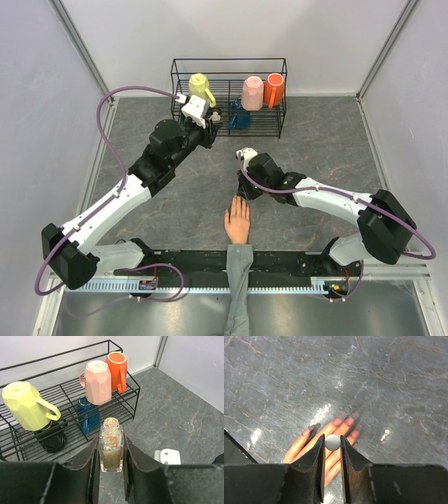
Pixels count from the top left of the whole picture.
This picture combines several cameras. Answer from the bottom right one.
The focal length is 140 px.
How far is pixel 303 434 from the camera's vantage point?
0.735ft

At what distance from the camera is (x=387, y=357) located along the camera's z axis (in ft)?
0.639

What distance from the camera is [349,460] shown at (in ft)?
0.270

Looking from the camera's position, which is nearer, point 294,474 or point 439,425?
point 294,474

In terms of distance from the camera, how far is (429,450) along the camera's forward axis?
19.2 centimetres

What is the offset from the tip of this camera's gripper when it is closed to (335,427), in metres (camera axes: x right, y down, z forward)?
(0.002, -0.010, 0.049)

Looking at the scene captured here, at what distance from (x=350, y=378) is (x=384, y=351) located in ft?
0.198

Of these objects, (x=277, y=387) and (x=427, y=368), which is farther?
(x=277, y=387)

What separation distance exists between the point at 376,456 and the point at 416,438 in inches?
2.45

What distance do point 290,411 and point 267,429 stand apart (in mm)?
65

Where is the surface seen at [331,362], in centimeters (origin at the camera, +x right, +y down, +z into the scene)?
(-0.6, -9.2, 21.7)

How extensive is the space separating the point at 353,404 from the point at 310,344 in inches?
4.80

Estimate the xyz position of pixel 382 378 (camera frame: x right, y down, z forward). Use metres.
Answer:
(0.069, -0.062, 0.199)

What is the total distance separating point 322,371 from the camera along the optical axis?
0.222 m

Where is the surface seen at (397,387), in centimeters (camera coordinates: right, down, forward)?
(8.9, -4.6, 19.5)

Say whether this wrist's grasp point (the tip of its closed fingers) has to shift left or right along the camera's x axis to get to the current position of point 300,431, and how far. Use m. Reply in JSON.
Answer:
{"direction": "left", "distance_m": 0.060}

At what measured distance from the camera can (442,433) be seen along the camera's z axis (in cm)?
18.6

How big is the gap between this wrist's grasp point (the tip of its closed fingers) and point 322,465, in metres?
0.066

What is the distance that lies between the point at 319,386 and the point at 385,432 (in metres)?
0.128

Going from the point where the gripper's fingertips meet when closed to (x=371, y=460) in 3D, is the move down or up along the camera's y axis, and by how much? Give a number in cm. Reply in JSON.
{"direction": "down", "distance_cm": 4.2}

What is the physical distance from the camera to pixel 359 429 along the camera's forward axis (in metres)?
0.211

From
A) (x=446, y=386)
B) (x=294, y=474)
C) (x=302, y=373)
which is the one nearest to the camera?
(x=294, y=474)

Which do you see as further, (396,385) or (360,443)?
(360,443)

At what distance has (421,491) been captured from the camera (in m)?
0.031

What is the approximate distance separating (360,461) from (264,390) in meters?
0.244

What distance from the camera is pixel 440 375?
0.180m

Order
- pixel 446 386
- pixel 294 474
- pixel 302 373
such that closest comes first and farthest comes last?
pixel 294 474 < pixel 446 386 < pixel 302 373
